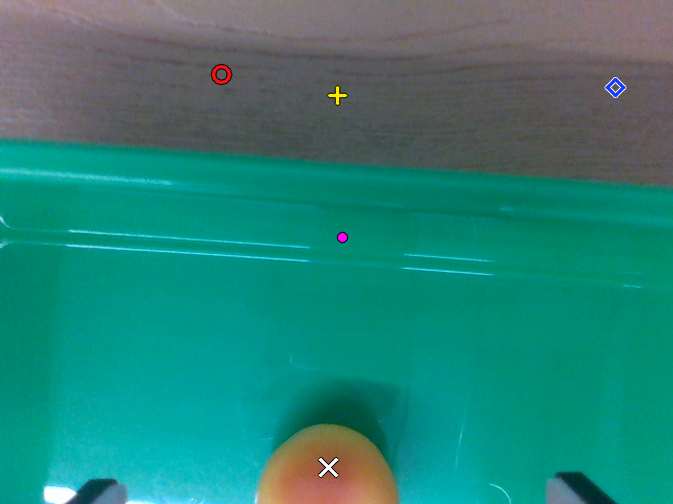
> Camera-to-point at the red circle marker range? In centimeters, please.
31.0 centimetres
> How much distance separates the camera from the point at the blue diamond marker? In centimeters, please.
31.0 centimetres
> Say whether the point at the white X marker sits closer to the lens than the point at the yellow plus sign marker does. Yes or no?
yes
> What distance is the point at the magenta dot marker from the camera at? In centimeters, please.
30.8 centimetres
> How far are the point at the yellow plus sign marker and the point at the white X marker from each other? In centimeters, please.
17.1 centimetres
